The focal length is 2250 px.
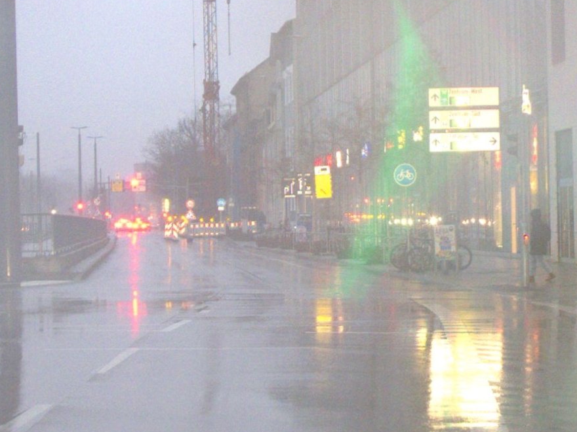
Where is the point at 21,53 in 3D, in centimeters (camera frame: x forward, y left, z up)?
(4525, 538, 326)

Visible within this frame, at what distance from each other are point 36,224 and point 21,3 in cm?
443

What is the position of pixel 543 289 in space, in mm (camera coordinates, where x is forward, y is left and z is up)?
(56195, -6382, -1839)

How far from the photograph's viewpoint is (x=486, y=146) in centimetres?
5622

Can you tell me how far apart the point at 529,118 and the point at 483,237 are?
3170 millimetres

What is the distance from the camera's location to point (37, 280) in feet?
140

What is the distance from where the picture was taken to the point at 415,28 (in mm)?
56329

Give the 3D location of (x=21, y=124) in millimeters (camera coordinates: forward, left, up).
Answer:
(45107, 5349, 1824)

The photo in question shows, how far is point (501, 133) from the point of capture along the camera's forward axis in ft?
185

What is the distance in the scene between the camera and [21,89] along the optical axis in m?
45.1

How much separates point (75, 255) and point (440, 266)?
971 centimetres

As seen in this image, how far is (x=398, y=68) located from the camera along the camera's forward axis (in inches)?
2221

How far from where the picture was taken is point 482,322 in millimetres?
56420

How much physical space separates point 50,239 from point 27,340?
7383 millimetres

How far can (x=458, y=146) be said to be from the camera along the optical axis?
56.3m

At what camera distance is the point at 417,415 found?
5628 cm
